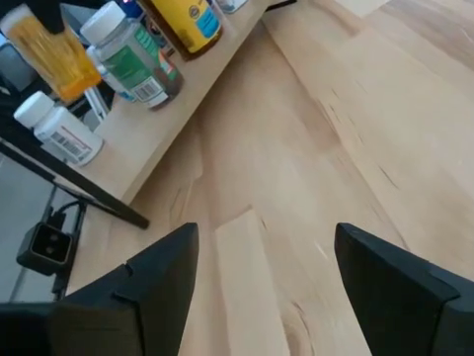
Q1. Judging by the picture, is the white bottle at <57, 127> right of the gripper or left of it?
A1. left

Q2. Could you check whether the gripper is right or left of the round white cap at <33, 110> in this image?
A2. right

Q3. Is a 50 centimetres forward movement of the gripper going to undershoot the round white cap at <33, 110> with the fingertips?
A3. no

